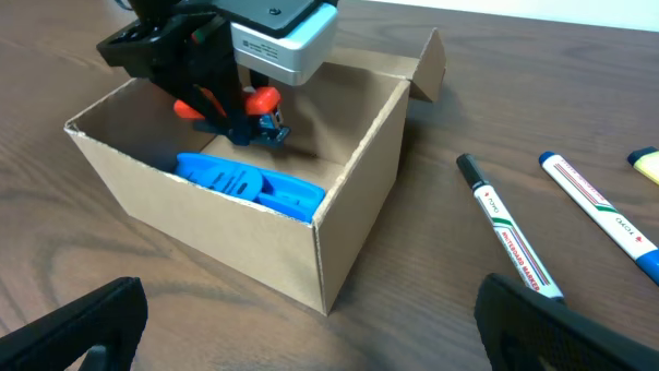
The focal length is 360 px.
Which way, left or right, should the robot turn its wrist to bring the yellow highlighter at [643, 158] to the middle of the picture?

right

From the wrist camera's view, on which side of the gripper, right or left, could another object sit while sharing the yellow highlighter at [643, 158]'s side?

right

